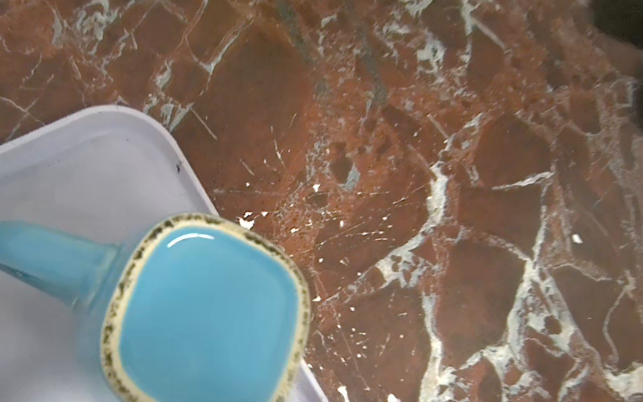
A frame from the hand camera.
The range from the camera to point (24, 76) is 19 cm.
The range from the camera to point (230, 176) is 23 cm.
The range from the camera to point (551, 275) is 31 cm.
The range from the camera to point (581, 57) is 40 cm.
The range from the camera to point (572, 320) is 31 cm.
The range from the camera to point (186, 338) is 9 cm.
